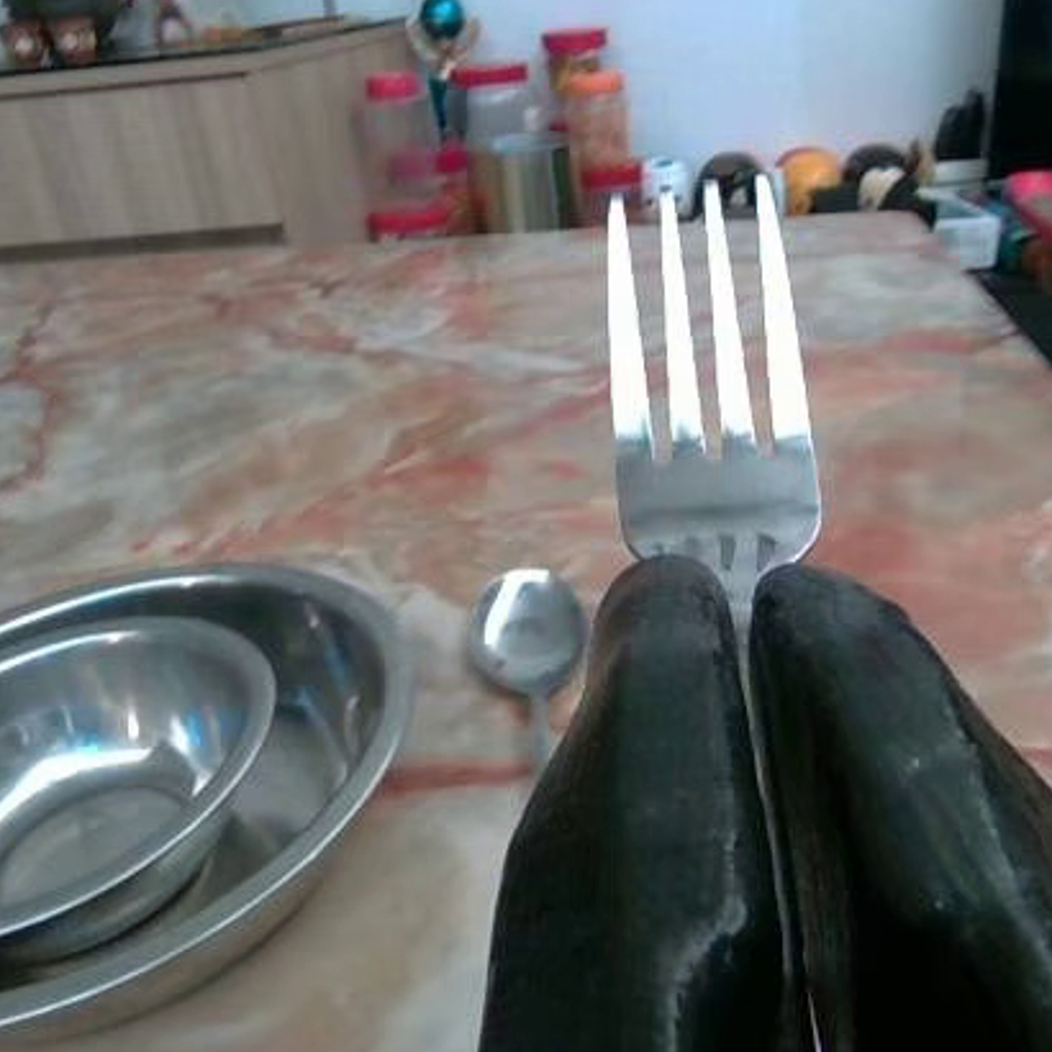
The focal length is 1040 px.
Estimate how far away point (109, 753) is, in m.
0.262
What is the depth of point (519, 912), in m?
0.061
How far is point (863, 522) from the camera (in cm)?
38.2
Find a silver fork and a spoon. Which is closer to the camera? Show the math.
Silver fork: pixel (737, 509), depth ≈ 11.9 cm
Spoon: pixel (524, 645), depth ≈ 30.1 cm
Depths: 11.9 < 30.1
Closer: silver fork
